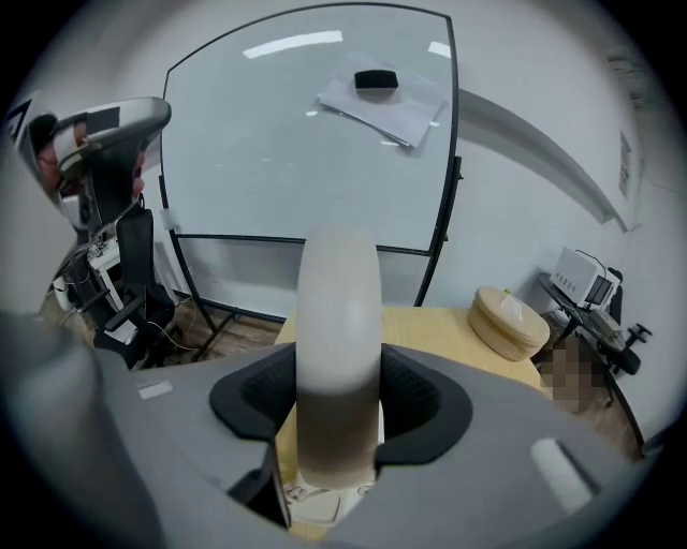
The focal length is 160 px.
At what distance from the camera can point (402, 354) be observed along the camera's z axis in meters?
0.07

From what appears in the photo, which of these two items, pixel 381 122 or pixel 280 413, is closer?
pixel 280 413

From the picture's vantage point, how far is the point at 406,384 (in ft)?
0.20

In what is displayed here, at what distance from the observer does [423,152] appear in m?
0.37

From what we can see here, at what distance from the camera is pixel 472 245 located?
0.78 metres

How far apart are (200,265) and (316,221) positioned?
126.1 cm

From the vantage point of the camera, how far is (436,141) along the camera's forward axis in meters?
0.35

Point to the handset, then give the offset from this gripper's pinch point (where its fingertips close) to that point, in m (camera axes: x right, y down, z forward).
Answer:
(338, 321), offset (0.004, -0.027, -0.026)

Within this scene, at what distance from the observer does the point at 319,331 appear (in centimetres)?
8.0

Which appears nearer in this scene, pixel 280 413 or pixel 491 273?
pixel 280 413

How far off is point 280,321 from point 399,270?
0.98 meters

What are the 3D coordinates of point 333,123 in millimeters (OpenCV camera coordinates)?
(-29, -411, 360)

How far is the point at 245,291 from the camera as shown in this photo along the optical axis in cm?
115.2

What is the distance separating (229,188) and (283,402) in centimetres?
67.2

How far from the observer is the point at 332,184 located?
448mm

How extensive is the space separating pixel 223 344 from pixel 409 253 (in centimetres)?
147.7

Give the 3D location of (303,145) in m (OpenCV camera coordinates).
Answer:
(-0.118, -0.366, 0.396)

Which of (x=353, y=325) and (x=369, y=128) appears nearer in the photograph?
(x=353, y=325)
